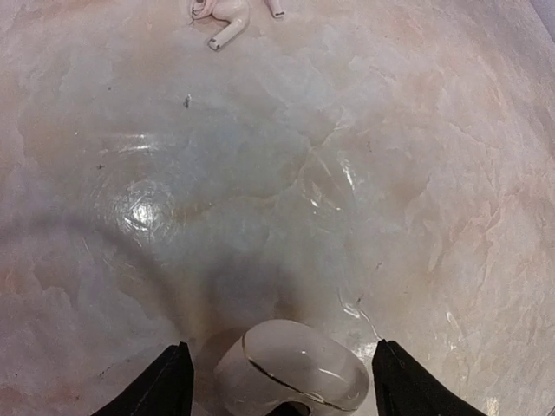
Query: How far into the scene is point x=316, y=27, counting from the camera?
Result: 14.9 cm.
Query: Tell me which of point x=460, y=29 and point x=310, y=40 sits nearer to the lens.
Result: Point x=310, y=40.
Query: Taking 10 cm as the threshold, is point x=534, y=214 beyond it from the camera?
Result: Yes.
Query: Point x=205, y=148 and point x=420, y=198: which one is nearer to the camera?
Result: Point x=205, y=148.
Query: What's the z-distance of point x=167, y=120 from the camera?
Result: 11.9 cm.
